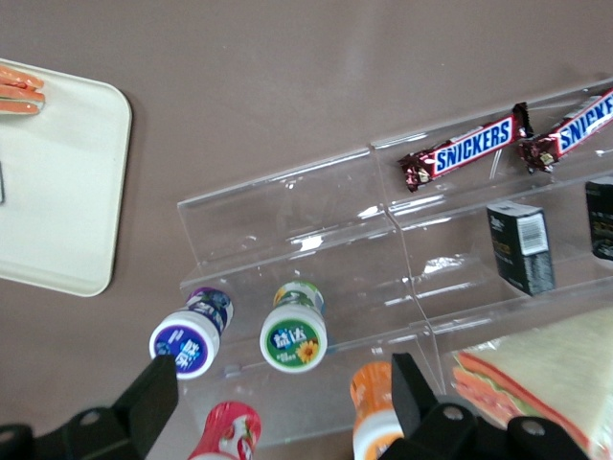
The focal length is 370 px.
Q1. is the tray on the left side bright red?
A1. no, it's cream or off-white

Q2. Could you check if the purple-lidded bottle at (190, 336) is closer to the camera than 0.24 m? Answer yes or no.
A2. no

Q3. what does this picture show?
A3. it shows a robot gripper's view of snacks and small containers in and around a clear plastic organizer, with a pale tray off to the side.

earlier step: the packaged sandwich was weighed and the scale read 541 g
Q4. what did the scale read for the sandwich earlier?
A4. 541 g

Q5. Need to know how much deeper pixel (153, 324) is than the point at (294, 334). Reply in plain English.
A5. Depth difference is 0.189 m.

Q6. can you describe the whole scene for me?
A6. a clear plastic divided organizer sits on a grey-brown surface, holding snickers bars, small dark boxes, a packaged sandwich and some colorful containers. a pale tray with part of another sandwich-like item on it is at the left, and black gripper fingers show along the bottom edge.

